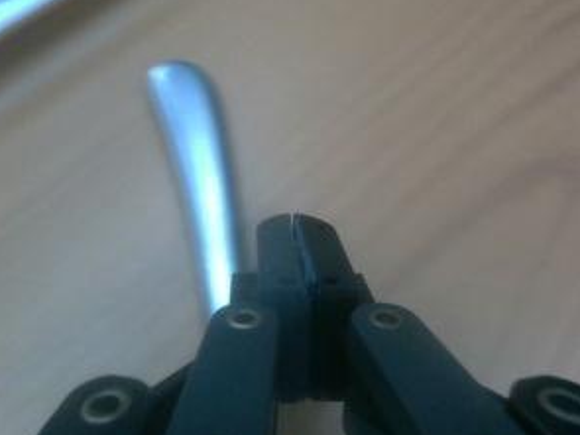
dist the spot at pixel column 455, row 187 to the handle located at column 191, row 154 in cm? 8.0
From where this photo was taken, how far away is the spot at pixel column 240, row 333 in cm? 6.7
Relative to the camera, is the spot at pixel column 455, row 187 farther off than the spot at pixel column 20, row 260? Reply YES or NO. YES.
